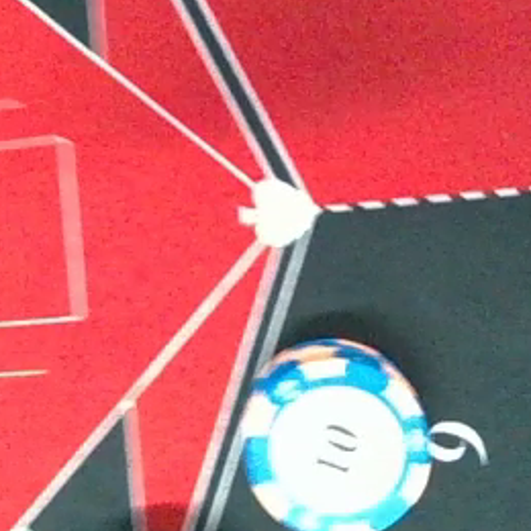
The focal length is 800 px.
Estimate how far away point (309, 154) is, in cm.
18.9
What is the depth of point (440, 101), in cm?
18.5
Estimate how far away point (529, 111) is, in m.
0.182
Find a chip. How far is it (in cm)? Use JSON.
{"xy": [333, 425], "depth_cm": 17.2}
